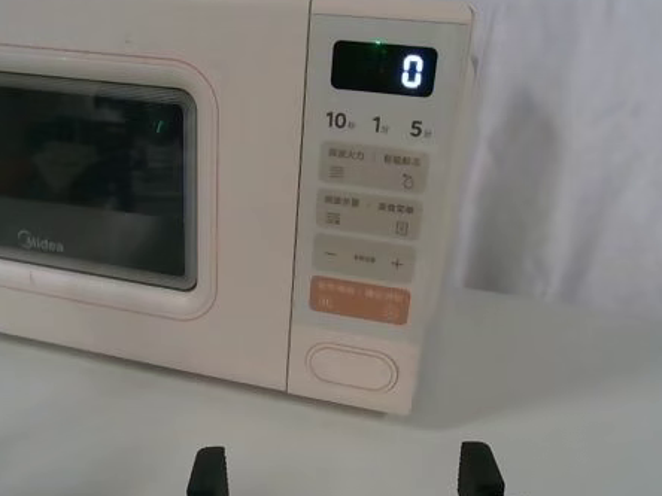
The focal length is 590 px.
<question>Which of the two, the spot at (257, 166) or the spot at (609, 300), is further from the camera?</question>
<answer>spot at (609, 300)</answer>
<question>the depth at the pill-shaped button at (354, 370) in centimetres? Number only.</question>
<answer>36.2</answer>
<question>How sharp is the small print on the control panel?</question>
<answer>The small print is soft and blurry, making it hard to read.</answer>
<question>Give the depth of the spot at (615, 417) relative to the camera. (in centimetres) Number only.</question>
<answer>41.3</answer>
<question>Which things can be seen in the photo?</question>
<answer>microwave, white surface, white cloth backdrop, two dark gripper tips</answer>
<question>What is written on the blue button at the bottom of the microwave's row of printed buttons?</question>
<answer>That button is orange rather than blue, and its writing is too blurry to read clearly.</answer>
